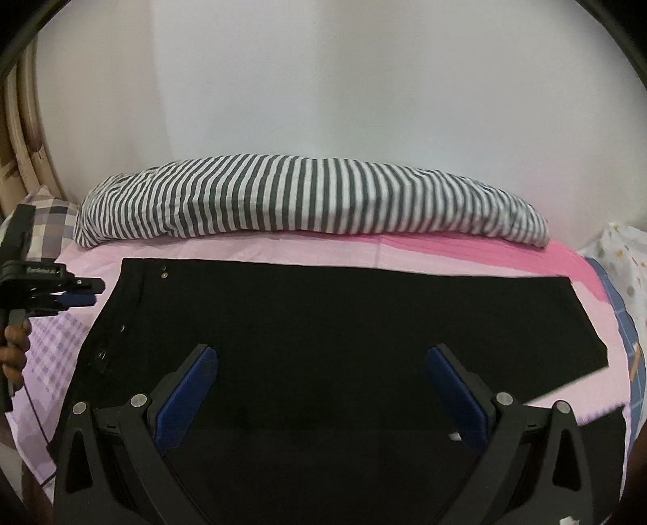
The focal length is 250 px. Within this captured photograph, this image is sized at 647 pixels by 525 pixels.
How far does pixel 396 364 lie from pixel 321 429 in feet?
0.289

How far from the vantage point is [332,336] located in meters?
0.229

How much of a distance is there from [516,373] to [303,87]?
488 millimetres

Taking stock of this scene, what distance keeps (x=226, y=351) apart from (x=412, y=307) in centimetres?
19.1

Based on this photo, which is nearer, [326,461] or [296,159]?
[326,461]

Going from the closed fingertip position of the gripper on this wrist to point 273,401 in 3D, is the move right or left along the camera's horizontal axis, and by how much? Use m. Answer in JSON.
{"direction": "left", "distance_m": 0.038}

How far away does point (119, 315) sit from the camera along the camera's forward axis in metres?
0.221

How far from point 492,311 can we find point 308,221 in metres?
0.257

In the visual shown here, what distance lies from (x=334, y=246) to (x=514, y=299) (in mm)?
255

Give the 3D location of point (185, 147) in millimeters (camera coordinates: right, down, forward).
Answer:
(-281, -262, 413)

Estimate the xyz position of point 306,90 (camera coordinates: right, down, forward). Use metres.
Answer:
(-0.023, -0.299, 0.325)

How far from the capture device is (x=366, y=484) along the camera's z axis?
5.37 inches

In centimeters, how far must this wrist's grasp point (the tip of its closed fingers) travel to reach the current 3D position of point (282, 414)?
8.8

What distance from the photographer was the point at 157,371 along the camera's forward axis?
0.597 feet

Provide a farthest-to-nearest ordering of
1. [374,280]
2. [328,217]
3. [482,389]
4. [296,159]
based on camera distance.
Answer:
1. [296,159]
2. [328,217]
3. [374,280]
4. [482,389]

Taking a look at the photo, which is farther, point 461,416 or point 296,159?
point 296,159

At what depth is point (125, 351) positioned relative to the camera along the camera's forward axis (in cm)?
19.3

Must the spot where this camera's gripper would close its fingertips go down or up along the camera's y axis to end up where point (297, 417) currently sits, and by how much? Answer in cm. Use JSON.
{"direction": "down", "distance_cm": 7.4}

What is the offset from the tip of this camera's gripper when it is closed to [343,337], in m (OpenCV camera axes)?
(0.020, 0.023, 0.099)

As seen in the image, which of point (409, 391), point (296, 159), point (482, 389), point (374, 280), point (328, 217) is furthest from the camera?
point (296, 159)

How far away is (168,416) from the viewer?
0.193 feet

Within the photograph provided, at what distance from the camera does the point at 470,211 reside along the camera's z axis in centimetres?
30.6

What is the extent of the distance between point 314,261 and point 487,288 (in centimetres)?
22.6

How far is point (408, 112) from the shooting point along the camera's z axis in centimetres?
32.8

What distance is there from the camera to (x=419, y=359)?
0.693ft

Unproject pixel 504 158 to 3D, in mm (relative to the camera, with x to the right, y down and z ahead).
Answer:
(345, -217, 337)
